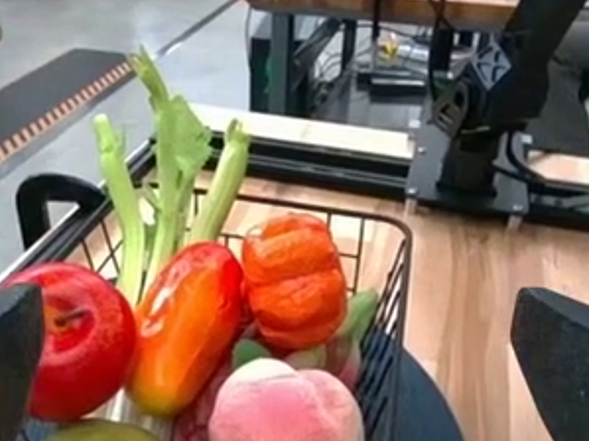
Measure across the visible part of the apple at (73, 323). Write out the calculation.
Real size ≈ 7.6 cm
Endpoints: (62, 263), (91, 410)
Size in the image = √((91 - 62)² + (410 - 263)²) = 150 px
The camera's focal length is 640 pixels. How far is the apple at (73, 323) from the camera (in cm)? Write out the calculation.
Depth = focal length × real size / size in the image = 640 × 7.6 / 150 = 32.4 cm
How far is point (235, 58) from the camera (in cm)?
378.2
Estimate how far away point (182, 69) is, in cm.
365.6
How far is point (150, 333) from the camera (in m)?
0.358
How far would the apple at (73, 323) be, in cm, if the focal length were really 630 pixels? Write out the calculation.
Depth = focal length × real size / size in the image = 630 × 7.6 / 150 = 31.9 cm
